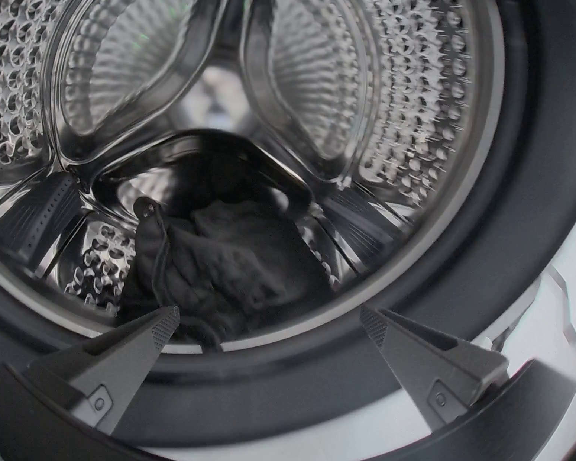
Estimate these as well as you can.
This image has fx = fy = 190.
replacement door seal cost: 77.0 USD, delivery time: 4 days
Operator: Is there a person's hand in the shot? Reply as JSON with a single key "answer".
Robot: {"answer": "no"}
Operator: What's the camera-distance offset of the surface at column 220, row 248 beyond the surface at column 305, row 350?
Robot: 1.1 inches
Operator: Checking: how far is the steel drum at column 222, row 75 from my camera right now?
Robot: 6.7 inches
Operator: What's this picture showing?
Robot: A wrist or gripper camera view into a front-loading machine's metal drum with some dark fabric at the bottom and two gripper fingers in the foreground.
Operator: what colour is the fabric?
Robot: Black or dark grey
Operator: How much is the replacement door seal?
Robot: The replacement door seal costs 77.0 USD.
